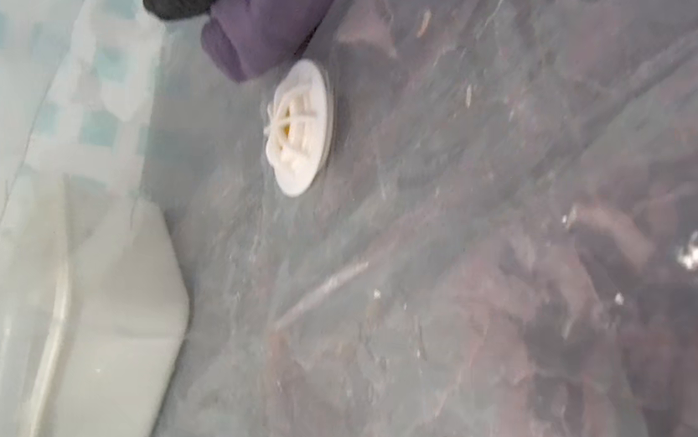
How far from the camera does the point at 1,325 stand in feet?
0.977

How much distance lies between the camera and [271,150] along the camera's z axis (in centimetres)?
25.5

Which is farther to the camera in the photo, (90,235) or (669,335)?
(90,235)

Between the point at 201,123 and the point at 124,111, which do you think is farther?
the point at 124,111

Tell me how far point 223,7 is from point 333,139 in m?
0.076

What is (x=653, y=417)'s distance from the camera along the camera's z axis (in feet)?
0.364

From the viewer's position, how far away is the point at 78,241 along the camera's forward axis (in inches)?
13.42

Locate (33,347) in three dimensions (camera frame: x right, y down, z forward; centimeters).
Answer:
(-16.1, 6.2, 30.5)

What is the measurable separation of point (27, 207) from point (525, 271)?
1.045 ft

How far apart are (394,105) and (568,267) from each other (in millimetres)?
94

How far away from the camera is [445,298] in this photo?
0.167 m

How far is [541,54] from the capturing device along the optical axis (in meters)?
0.150

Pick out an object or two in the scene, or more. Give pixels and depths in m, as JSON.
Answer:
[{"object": "round white valve", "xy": [298, 128], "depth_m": 0.241}]

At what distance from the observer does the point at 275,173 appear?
0.266 metres

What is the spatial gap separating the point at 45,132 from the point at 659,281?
539 mm

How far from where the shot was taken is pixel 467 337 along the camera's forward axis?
0.158 metres

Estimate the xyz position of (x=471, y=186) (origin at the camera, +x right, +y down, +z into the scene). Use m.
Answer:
(0.037, -0.009, 0.165)
